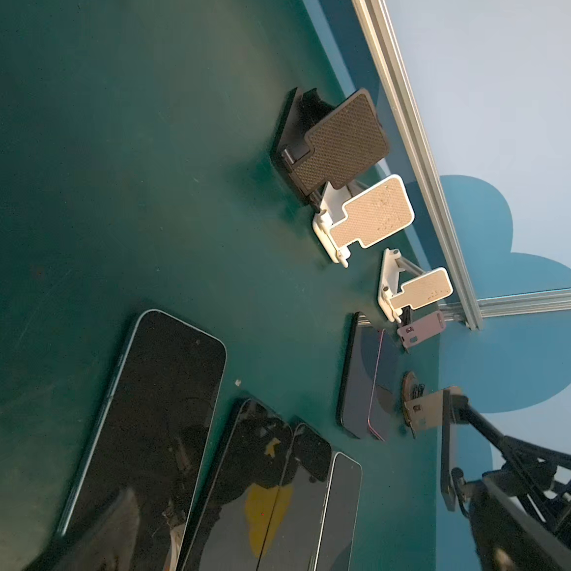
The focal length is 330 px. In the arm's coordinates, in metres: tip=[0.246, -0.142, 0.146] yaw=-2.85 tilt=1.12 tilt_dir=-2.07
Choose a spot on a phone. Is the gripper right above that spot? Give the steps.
Phone: pixel (155, 416)
Where the gripper would land: (82, 447)
Error right in the picture ~ 0.037 m
Error up in the picture ~ 0.011 m
Picture right, in the arm's axes = (cos(yaw), sin(yaw)) = (cos(-2.85), sin(-2.85)) = (-0.958, -0.287)
Picture up, in the arm's axes = (-sin(yaw), cos(yaw)) = (0.287, -0.958)
Move = error right * picture right + error up * picture up = 0.037 * (-0.958, -0.287) + 0.011 * (0.287, -0.958) = (-0.032, -0.021) m
Goal = tip + move = (0.246, -0.142) + (-0.032, -0.021) = (0.214, -0.163) m
Length of the move = sqrt((-0.032)**2 + (-0.021)**2) = 0.038 m
Lined up (within 0.02 m)? 0.038 >= 0.02, so no
